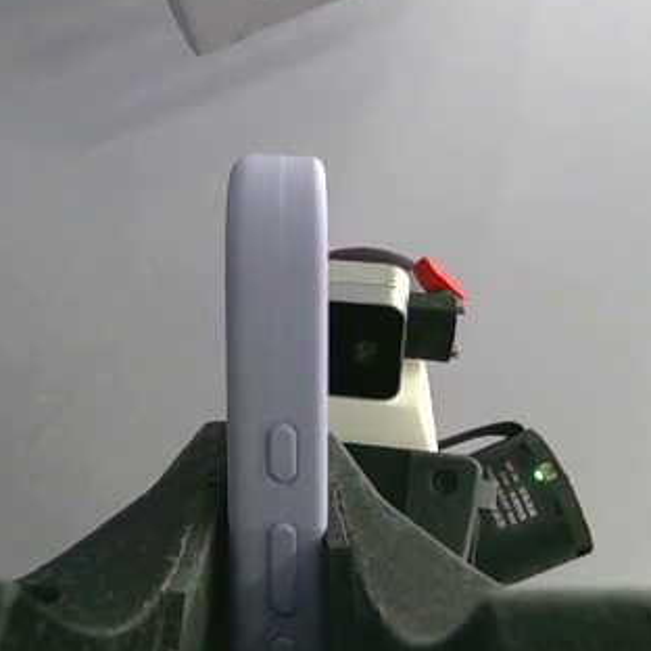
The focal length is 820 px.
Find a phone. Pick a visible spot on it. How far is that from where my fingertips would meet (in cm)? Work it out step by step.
Where the fingertips would meet: pixel (270, 446), depth ≈ 14.9 cm
Phone: pixel (276, 195), depth ≈ 10.4 cm
Ahead = object depth - fingertip depth = 10.4 - 14.9 = -4.5 cm
Right of the fingertips ≈ 0.1 cm
Down from the fingertips ≈ -3.7 cm
Straight-line distance = sqrt(ahead^2 + right^2 + down^2) = sqrt((-4.5)^2 + 0.1^2 + (-3.7)^2) = 5.8 cm
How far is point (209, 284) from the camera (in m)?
0.751
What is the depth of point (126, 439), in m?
0.770
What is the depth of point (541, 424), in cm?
79.9
